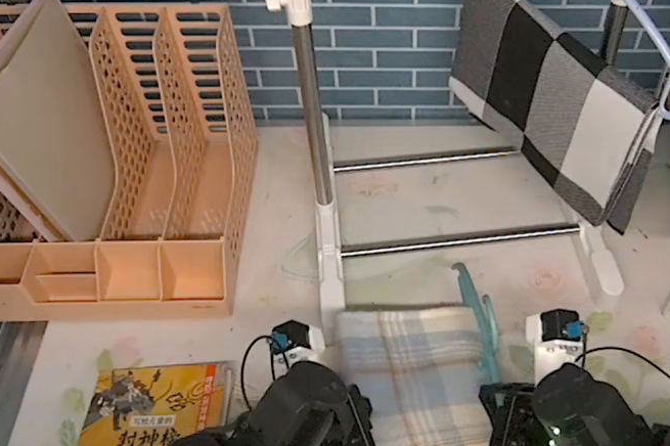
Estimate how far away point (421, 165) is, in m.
1.154
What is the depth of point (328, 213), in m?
1.064
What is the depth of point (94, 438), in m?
0.898
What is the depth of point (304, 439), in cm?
63.5
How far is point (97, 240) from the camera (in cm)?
97.4
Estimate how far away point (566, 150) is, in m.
0.957
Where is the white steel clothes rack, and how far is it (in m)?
(328, 246), 1.032 m
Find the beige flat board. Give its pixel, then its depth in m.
(42, 132), 1.036 m
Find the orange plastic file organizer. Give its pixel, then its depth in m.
(178, 163), 1.042 m
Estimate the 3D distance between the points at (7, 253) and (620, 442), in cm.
78.2
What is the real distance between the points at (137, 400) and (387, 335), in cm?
31.7
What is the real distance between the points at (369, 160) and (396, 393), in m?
0.425
